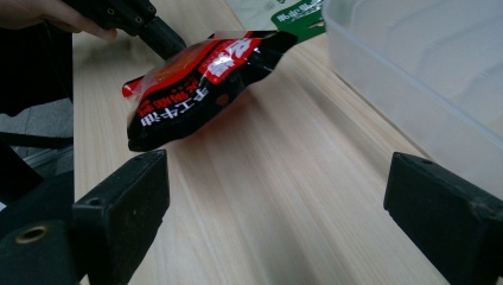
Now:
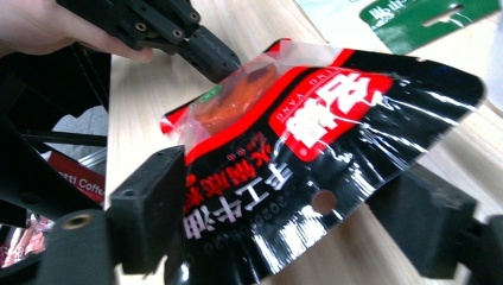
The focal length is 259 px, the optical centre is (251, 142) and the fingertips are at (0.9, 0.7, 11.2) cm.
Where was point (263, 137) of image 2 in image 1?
[194, 78]
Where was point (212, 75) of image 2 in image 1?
[164, 54]
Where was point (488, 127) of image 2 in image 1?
[331, 83]
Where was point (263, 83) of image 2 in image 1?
[198, 51]
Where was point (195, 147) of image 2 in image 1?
[149, 88]
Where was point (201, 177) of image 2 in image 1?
[153, 100]
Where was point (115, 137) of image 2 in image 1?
[80, 103]
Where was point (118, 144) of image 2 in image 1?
[83, 106]
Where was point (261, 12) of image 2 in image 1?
[204, 13]
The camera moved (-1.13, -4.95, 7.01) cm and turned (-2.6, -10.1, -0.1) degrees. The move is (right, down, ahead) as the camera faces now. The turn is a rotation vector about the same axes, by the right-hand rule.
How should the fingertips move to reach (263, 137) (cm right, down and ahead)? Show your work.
In image 1: (194, 78)
Lens distortion: small
Without the rotation = (194, 78) rotated by (2.6, 10.1, 0.1) degrees = (240, 67)
Disparity in y = 67 − 137 = -70 px
Pixels from centre = 67 − 142 = -75 px
Depth = (focal length × move down − pixels from centre × move ahead) / disparity = (259 × (-4.95) − (-75) × 7.01) / (-70) = (-1282.05 − (-525.75)) / (-70) = -756.3 / (-70) = 10.8 cm
Right of the camera = (x − centre x) × depth / focal length = (263 − 251) × 10.8 / 259 = 0.5 cm
Down from the camera = (y − centre y) × depth / focal length = (137 − 142) × 10.8 / 259 = -0.2 cm
Offset = (right, down, depth) − fingertips = (0.5, -0.2, 10.8) − (0.9, 0.7, 11.2) = (-0.4, -0.9, -0.4) cm
Would closing now pinch that exact spot? yes
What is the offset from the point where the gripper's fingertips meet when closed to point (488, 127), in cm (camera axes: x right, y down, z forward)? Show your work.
In image 1: (331, 83)
Lens distortion: small
Without the rotation = (331, 83) rotated by (2.6, 10.1, 0.1) degrees = (386, 66)
Disparity in x = 386 − 488 = -102 px
Pixels from centre = 386 − 251 = 135 px
Depth = (focal length × move right − pixels from centre × move ahead) / disparity = (259 × (-1.13) − 135 × 7.01) / (-102) = (-292.67 − 946.35) / (-102) = -1239.02 / (-102) = 12.1 cm
Right of the camera = (x − centre x) × depth / focal length = (488 − 251) × 12.1 / 259 = 11.1 cm
Down from the camera = (y − centre y) × depth / focal length = (127 − 142) × 12.1 / 259 = -0.7 cm
Offset = (right, down, depth) − fingertips = (11.1, -0.7, 12.1) − (0.9, 0.7, 11.2) = (10.2, -1.4, 0.9) cm
Would closing now pinch that exact spot? no
